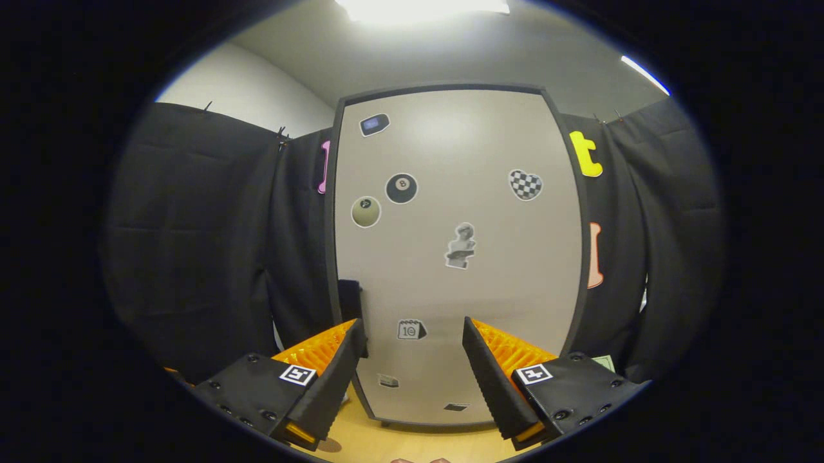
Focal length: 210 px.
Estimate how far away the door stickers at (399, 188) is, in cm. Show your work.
True size ~ 4.5 cm
Opposite edges: (385, 188), (417, 188)
Size in the image = 417 - 385 = 32 px
Depth = focal length * true size / size in the image = 210 * 4.5 / 32 = 29.5 cm
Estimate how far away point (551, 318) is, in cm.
22.9
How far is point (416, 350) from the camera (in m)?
0.270
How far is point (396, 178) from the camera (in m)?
0.278
